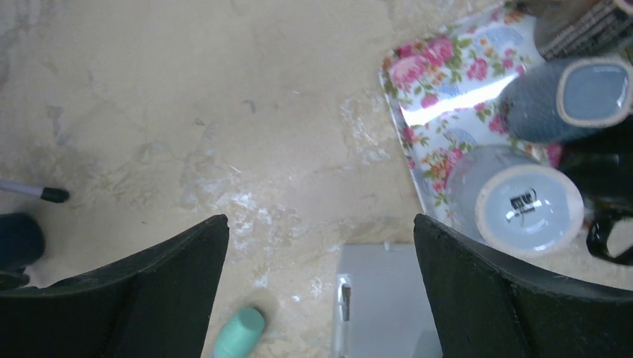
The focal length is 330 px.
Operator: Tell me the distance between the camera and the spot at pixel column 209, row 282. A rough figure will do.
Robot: approximately 12 cm
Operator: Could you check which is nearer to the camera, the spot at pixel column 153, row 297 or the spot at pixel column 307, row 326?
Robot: the spot at pixel column 153, row 297
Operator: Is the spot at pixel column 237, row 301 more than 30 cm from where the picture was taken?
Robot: yes
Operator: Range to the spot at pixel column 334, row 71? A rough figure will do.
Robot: approximately 33 cm
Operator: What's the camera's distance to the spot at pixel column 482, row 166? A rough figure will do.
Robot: approximately 25 cm
